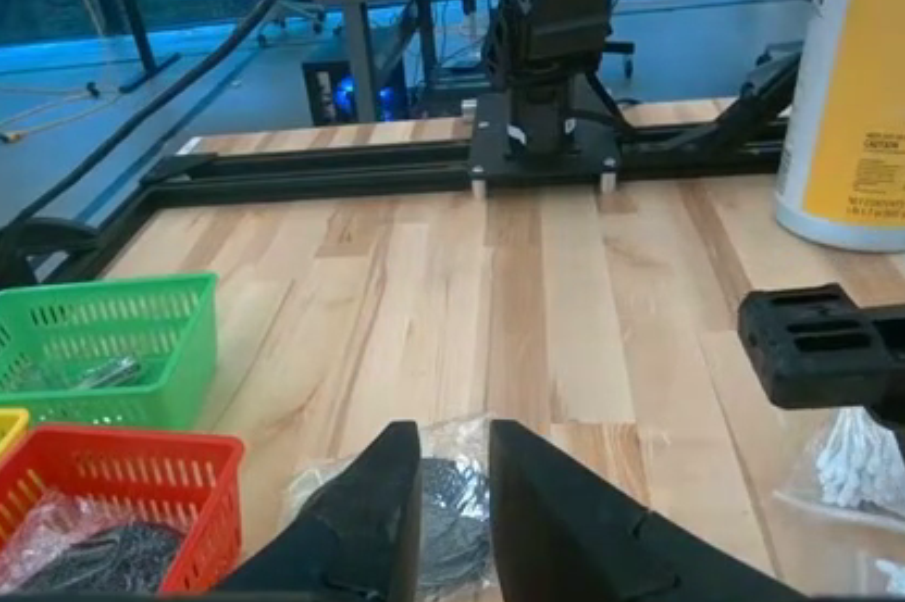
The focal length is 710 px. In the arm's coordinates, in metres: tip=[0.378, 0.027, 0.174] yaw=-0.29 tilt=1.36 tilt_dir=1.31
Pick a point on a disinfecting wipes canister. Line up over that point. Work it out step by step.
Disinfecting wipes canister: pixel (869, 179)
Going straight down, the gripper lands: below the image
Gap right in the image ≈ 0.270 m
Gap up in the image ≈ 0.334 m
Image right, in the arm's axes = (cos(yaw), sin(yaw)) = (cos(-0.29), sin(-0.29)) = (0.958, -0.286)
Image up, in the arm's axes = (-sin(yaw), cos(yaw)) = (0.286, 0.958)
Move = gap right × image right + gap up × image up = 0.270 × (0.958, -0.286) + 0.334 × (0.286, 0.958) = (0.354, 0.243) m
Target = tip + move = (0.378, 0.027) + (0.354, 0.243) = (0.732, 0.270) m
Length of the move = √(0.354² + 0.243²) = 0.429 m
Already lined up (within 0.02 m)? 0.429 ≥ 0.02, so no
